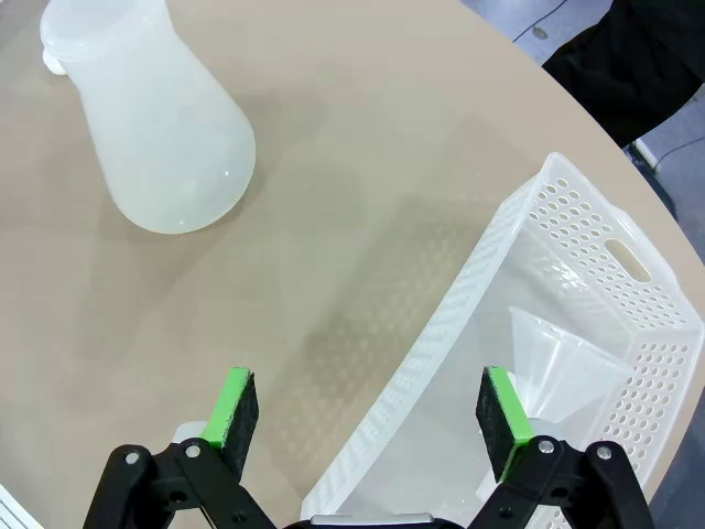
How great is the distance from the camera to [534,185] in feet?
0.721

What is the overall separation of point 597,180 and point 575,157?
32mm

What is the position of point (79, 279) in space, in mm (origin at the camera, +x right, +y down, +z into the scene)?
(-193, 5, 231)

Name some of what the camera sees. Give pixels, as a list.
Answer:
- clear funnel (557,357)

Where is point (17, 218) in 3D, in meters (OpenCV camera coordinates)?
(-0.261, -0.041, 0.224)

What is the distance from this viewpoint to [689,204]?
1441 mm

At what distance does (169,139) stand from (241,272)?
10.9 centimetres

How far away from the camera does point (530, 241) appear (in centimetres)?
29.6

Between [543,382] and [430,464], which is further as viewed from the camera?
[543,382]

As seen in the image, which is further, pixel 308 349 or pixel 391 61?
pixel 391 61

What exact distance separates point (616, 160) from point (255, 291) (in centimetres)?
35.7

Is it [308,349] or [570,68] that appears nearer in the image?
[308,349]

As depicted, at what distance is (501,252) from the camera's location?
211 mm

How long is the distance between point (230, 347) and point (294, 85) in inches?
7.66

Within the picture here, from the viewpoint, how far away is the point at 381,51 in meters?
0.293

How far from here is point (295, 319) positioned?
25.6 cm

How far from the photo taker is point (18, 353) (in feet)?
0.702

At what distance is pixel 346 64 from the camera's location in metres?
0.286
